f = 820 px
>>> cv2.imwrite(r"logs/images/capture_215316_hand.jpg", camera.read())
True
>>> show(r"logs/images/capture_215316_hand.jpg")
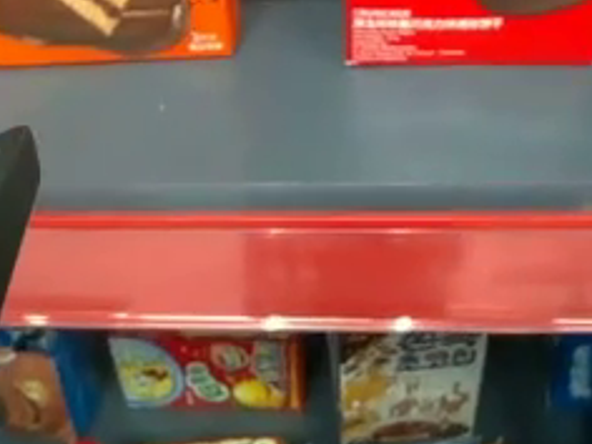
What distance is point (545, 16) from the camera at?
~0.301 metres.

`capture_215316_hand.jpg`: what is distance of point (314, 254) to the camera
~0.275 metres.

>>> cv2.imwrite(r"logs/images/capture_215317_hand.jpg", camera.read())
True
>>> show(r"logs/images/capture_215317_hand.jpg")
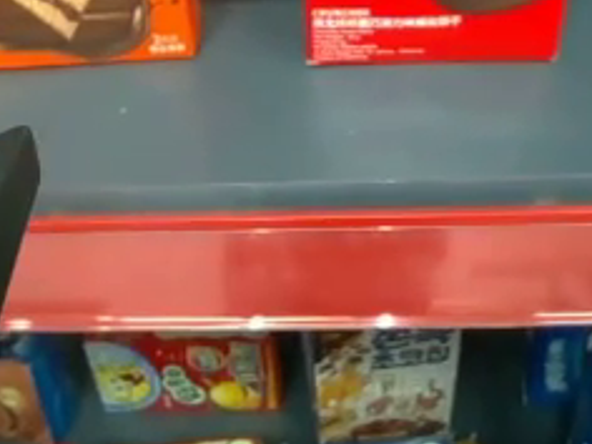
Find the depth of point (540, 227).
~0.269 metres.

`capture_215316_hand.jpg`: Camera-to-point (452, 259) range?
~0.272 metres.

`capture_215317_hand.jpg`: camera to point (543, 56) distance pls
~0.316 metres.

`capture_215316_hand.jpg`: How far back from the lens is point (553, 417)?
~0.669 metres.

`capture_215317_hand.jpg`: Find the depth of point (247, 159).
~0.281 metres.

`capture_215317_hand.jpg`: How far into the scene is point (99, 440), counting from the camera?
~0.672 metres.

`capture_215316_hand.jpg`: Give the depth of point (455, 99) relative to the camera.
~0.300 metres.

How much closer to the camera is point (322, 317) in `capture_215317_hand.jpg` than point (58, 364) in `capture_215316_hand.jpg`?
0.351 metres.

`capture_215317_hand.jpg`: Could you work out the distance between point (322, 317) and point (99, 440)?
~0.446 metres.

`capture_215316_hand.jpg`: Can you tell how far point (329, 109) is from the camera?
~0.301 metres.

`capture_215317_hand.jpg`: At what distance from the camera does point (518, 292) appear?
~0.278 metres.

